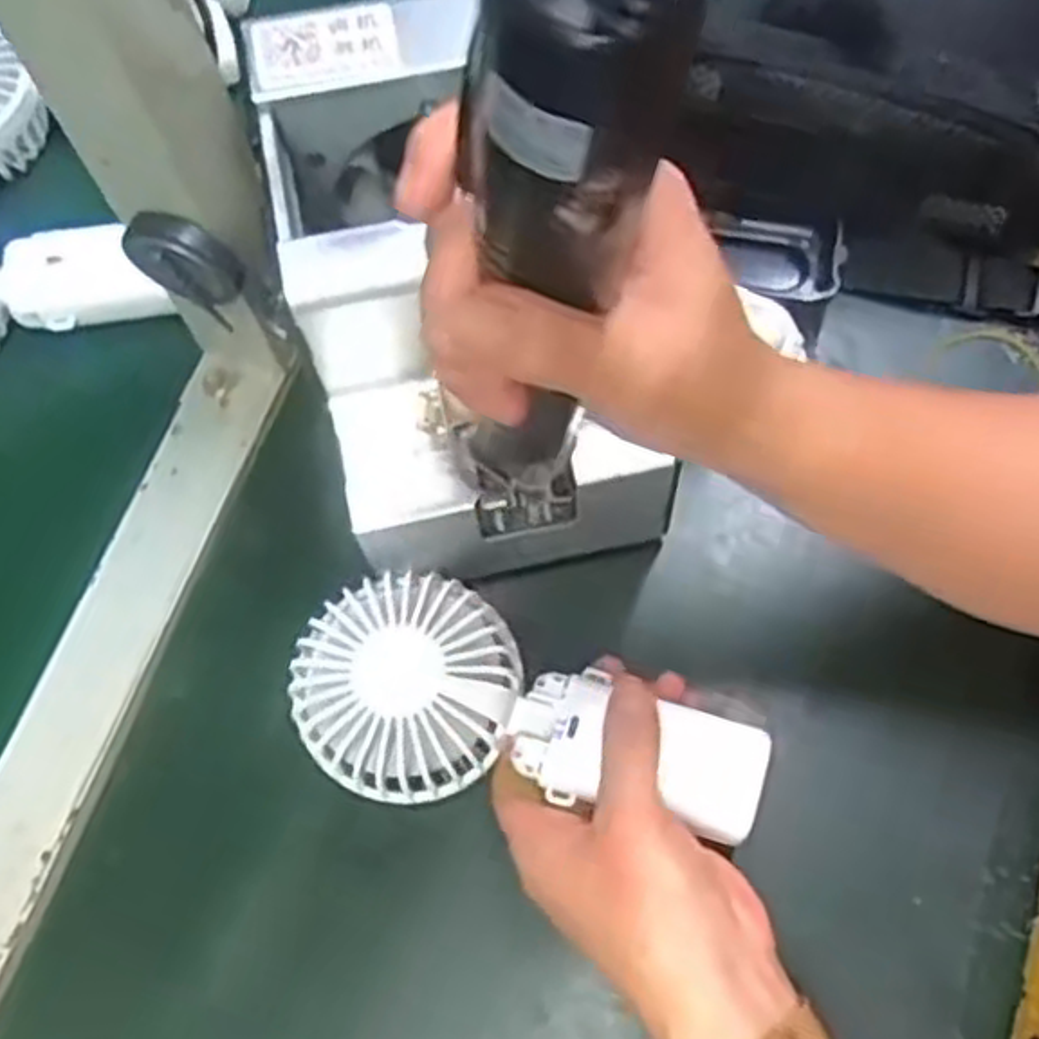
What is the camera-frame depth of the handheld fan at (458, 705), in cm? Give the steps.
Edge pixels: (288, 674), (771, 738)
True size across the view ≈ 18.7 cm
Size in pixels = √((771 - 288)² + (738 - 674)²) = 487 px
Focal length ≈ 1100 px
Distance from the camera = focal length · true size / size in pixels = 1100 · 18.7 / 487 = 42.2 cm
